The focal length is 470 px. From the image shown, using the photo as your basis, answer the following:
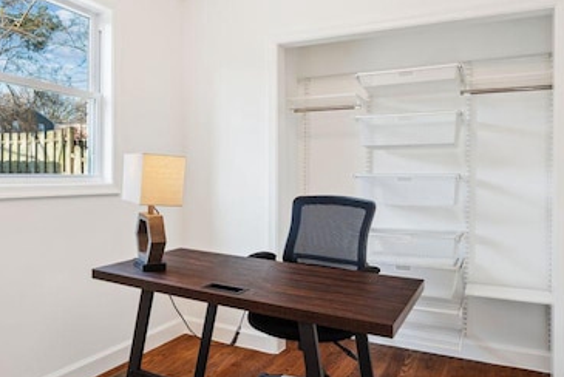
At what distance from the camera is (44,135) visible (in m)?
2.47

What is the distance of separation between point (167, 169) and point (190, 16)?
1825 mm

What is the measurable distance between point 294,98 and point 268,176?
0.68 metres

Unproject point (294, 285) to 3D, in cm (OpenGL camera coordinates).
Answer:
(4, -37, -180)

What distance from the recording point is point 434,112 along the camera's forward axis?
306 centimetres

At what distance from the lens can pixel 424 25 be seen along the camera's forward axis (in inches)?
108

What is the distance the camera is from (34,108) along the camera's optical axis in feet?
7.88

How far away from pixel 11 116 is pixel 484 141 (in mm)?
2782

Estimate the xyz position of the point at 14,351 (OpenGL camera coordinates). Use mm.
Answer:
(-1301, -792, -2192)

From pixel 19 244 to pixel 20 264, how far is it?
101 millimetres

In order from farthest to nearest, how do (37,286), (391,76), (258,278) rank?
(391,76) → (37,286) → (258,278)

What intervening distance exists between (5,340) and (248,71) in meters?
2.14

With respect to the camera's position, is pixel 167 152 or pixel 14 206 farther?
pixel 167 152

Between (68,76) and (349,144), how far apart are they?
194 cm

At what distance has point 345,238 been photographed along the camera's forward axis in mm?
2456

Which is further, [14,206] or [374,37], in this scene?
[374,37]

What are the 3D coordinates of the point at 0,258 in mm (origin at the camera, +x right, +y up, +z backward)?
(-1335, -333, -2125)

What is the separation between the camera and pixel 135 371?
196cm

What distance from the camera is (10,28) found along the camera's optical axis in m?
2.28

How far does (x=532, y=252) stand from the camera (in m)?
3.00

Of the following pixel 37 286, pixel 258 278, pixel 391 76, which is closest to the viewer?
pixel 258 278

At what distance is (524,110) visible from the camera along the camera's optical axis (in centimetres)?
300
